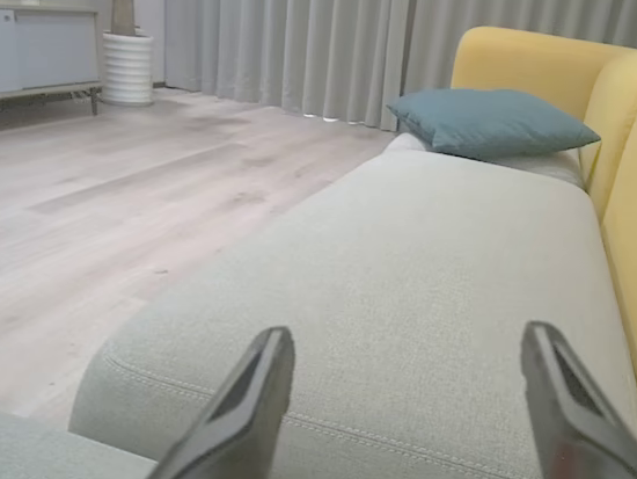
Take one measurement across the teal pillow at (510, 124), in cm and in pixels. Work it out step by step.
Real size ≈ 49.1 cm
Edges: (403, 124), (583, 124)
Size in the image = 583 - 403 = 180 px
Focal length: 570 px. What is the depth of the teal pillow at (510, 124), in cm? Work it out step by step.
Depth = focal length × real size / size in the image = 570 × 49.1 / 180 = 155.5 cm
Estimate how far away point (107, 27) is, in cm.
306.5
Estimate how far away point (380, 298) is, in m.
0.642
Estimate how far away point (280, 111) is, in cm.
363.4
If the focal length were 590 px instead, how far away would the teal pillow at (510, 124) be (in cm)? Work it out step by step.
Depth = focal length × real size / size in the image = 590 × 49.1 / 180 = 160.9 cm
